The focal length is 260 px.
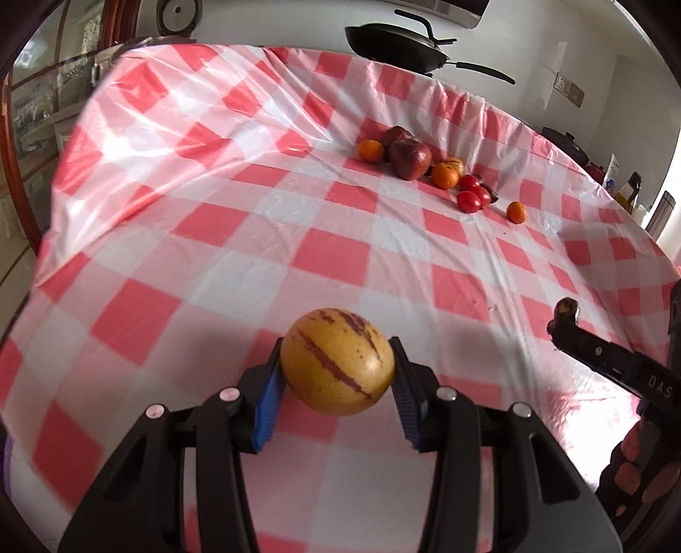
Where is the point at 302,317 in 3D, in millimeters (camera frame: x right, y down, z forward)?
(-14, 14, 100)

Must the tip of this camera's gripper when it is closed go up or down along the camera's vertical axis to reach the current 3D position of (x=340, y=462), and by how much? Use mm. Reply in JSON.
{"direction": "down", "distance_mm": 55}

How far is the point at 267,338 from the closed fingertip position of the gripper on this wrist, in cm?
4.6

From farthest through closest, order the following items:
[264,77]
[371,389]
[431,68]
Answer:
[431,68], [264,77], [371,389]

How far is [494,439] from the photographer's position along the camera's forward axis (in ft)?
0.203

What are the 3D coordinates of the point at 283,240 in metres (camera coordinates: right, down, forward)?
(-0.046, -0.033, 0.211)

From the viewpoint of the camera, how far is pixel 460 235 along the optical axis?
284 mm

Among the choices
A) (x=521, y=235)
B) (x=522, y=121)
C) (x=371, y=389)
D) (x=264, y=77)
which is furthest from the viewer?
(x=522, y=121)

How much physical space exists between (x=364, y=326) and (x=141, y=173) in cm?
25.7

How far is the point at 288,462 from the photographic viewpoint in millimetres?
103

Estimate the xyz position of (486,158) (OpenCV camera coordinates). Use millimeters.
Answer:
(275, -229, 397)

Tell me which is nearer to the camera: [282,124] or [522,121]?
[282,124]

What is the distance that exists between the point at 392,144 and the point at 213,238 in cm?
29.0

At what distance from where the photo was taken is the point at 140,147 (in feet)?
0.588

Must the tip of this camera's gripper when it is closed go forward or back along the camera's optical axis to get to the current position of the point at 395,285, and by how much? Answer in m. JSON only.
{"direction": "forward", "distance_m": 0.069}

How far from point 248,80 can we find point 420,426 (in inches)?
16.69

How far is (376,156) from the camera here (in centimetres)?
37.2

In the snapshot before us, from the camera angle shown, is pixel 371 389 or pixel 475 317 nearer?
pixel 371 389

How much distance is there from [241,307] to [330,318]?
0.085m

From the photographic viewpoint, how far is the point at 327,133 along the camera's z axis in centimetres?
40.0

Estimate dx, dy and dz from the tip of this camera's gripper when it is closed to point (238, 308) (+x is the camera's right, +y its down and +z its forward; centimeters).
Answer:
(-6.4, -1.7, 2.6)

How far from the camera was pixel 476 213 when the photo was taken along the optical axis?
348 mm

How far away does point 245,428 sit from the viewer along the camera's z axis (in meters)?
0.067

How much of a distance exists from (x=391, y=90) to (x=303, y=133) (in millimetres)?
174

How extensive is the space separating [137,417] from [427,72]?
0.875m

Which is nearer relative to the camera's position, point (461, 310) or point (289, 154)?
point (461, 310)

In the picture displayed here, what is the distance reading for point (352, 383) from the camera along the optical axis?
85 mm
